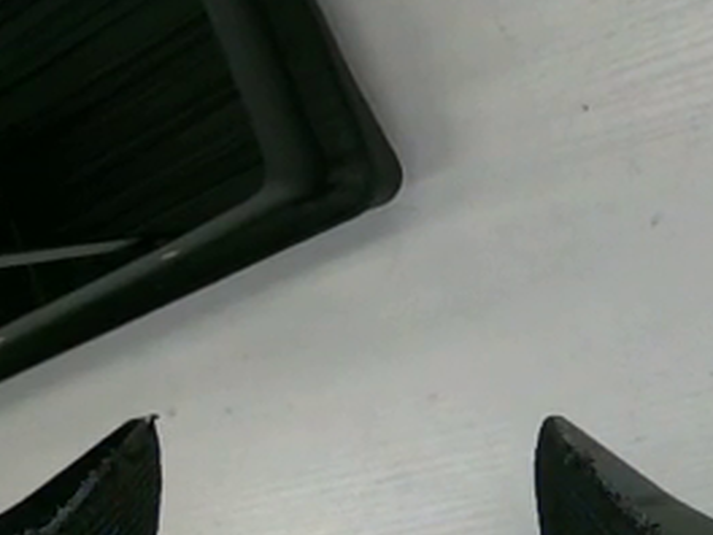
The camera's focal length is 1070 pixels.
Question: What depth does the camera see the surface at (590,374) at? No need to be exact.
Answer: 17 in

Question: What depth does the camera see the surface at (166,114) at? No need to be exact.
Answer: 19 in

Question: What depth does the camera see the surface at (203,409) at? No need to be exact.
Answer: 20 in

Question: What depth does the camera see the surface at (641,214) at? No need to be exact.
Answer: 17 in

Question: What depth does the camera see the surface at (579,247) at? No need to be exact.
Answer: 17 in

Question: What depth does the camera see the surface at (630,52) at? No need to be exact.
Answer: 17 in

